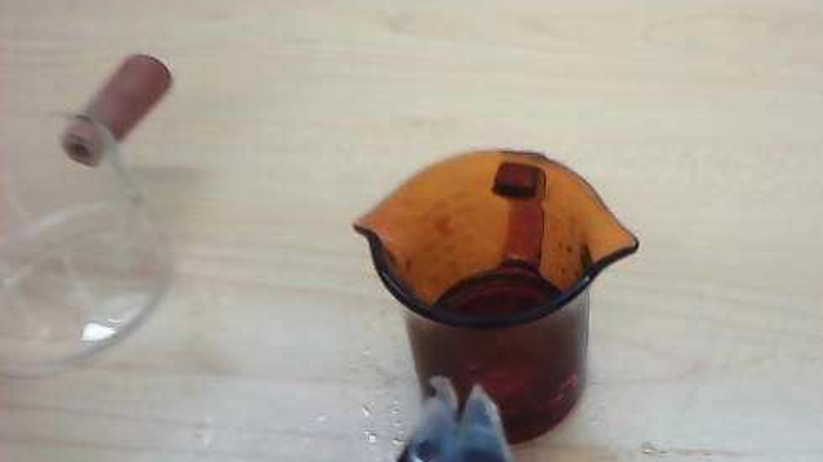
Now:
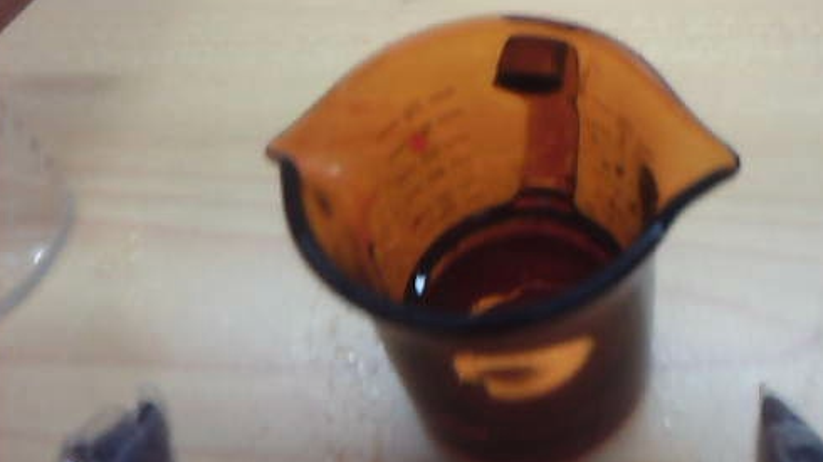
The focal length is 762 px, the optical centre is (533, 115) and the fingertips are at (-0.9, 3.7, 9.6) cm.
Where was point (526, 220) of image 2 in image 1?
[506, 281]
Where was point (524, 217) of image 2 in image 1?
[504, 279]
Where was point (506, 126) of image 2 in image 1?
[497, 219]
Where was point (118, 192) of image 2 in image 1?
[204, 255]
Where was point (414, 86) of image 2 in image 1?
[442, 190]
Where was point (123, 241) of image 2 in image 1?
[209, 290]
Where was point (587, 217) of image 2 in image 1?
[547, 280]
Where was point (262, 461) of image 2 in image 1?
[318, 436]
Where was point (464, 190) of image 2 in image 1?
[467, 259]
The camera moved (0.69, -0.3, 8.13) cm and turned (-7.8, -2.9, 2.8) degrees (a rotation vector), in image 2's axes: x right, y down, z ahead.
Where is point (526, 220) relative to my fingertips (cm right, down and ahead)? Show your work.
Same point in image 1: (506, 281)
Lens distortion: small
Without the rotation = (506, 281) rotated by (7.8, 2.9, -2.8) degrees = (550, 175)
Shift in y = 175 - 220 = -45 px
Pixels from centre = 175 - 115 = 60 px
Depth = (focal length · move down - pixels from centre · move ahead) / shift = (762 · (-0.3) - 60 · 8.13) / (-45) = (-228.6 - 487.8) / (-45) = -716.4 / (-45) = 15.9 cm
Right of the camera = (x - centre x) · depth / focal length = (526 - 533) · 15.9 / 762 = -0.1 cm
Down from the camera = (y - centre y) · depth / focal length = (220 - 115) · 15.9 / 762 = 2.2 cm
From the fingertips = (right, down, depth) - fingertips = (-0.1, 2.2, 15.9) - (-0.9, 3.7, 9.6) = (0.8, -1.5, 6.3) cm
Between the fingers? no
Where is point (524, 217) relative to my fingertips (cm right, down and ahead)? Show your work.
Same point in image 1: (504, 279)
Lens distortion: small
Without the rotation = (504, 279) rotated by (7.8, 2.9, -2.8) degrees = (548, 173)
Shift in y = 173 - 217 = -44 px
Pixels from centre = 173 - 115 = 58 px
Depth = (focal length · move down - pixels from centre · move ahead) / shift = (762 · (-0.3) - 58 · 8.13) / (-44) = (-228.6 - 471.54) / (-44) = -700.14 / (-44) = 15.9 cm
Right of the camera = (x - centre x) · depth / focal length = (524 - 533) · 15.9 / 762 = -0.2 cm
Down from the camera = (y - centre y) · depth / focal length = (217 - 115) · 15.9 / 762 = 2.1 cm
From the fingertips = (right, down, depth) - fingertips = (-0.2, 2.1, 15.9) - (-0.9, 3.7, 9.6) = (0.7, -1.6, 6.3) cm
Between the fingers? no
